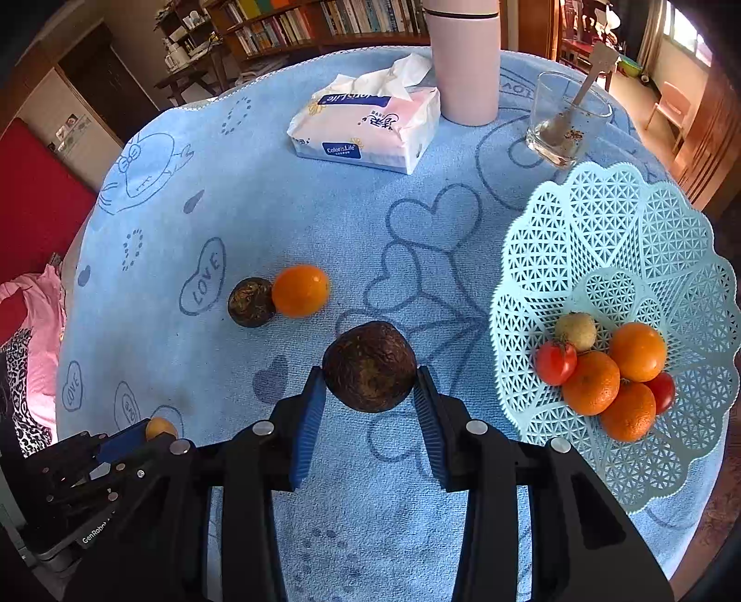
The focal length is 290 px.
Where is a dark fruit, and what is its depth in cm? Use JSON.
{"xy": [369, 366], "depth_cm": 11.2}
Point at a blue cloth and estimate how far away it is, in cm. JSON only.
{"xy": [207, 201], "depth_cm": 27.9}
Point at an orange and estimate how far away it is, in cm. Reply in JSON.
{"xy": [590, 389], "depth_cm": 11.7}
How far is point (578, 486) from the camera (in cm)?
4.9
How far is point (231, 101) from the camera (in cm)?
33.8
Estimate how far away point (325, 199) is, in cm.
23.4
